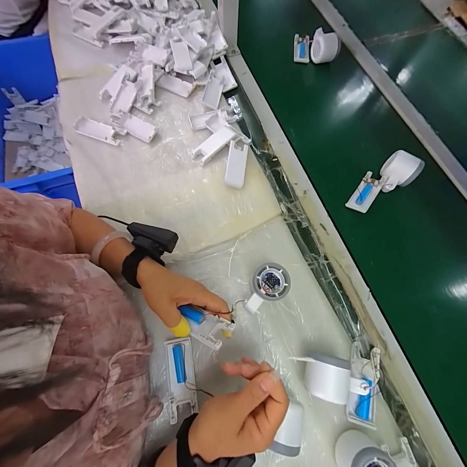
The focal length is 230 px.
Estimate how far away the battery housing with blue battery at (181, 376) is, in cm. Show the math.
Opposite edges: (169, 339), (176, 424)
Physical size ≈ 12.6 cm
Size in pixels = √((176 − 169)² + (424 − 339)²) = 85 px
Distance from the camera = focal length × physical size ÷ size in pixels = 230 × 12.6 ÷ 85 = 34.1 cm
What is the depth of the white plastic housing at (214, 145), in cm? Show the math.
Opposite edges: (193, 158), (231, 126)
Physical size ≈ 10.2 cm
Size in pixels = √((231 − 193)² + (158 − 126)²) = 50 px
Distance from the camera = focal length × physical size ÷ size in pixels = 230 × 10.2 ÷ 50 = 46.9 cm
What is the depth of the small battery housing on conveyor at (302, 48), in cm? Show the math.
Opposite edges: (298, 34), (298, 63)
Physical size ≈ 7.9 cm
Size in pixels = 63 − 34 = 29 px
Distance from the camera = focal length × physical size ÷ size in pixels = 230 × 7.9 ÷ 29 = 62.7 cm
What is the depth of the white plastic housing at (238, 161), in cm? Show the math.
Opposite edges: (240, 142), (233, 187)
Physical size ≈ 9.3 cm
Size in pixels = √((240 − 233)² + (187 − 142)²) = 46 px
Distance from the camera = focal length × physical size ÷ size in pixels = 230 × 9.3 ÷ 46 = 46.5 cm
